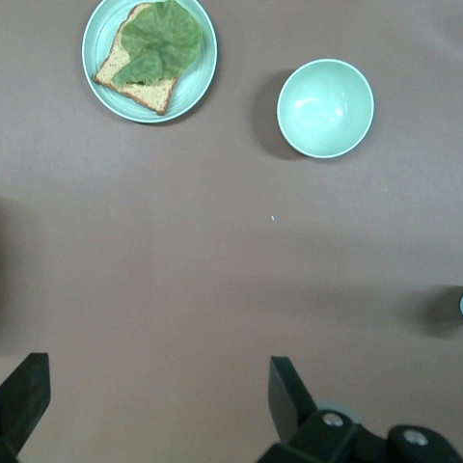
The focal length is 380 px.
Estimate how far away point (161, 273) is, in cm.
61.5
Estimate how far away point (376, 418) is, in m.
0.638
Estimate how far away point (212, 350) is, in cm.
63.0
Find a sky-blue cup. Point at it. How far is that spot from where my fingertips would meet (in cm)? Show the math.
Where the fingertips would meet: at (159, 377), depth ≈ 16.4 cm
Sky-blue cup: at (325, 105), depth ≈ 56.3 cm
Ahead = object depth - fingertip depth = 56.3 - 16.4 = 39.9 cm
Right of the fingertips ≈ 22.6 cm
Down from the fingertips ≈ -25.9 cm
Straight-line distance = sqrt(ahead^2 + right^2 + down^2) = sqrt(39.9^2 + 22.6^2 + (-25.9)^2) = 52.7 cm
